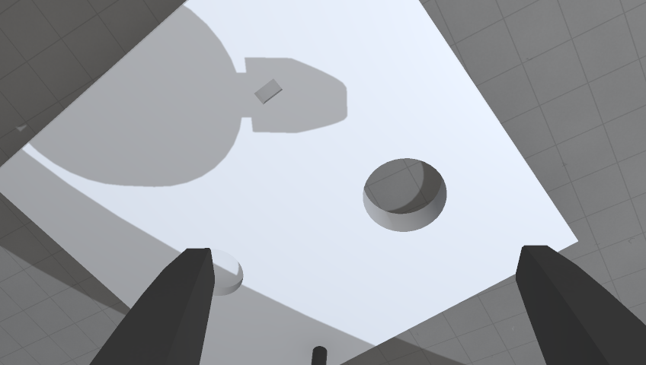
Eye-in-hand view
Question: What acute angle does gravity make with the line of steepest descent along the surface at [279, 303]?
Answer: 90°

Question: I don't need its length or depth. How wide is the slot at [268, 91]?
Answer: 0.2 inches

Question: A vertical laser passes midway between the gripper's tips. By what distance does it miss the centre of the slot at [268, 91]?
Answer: 1.5 inches

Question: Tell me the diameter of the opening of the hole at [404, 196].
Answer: 1.3 inches

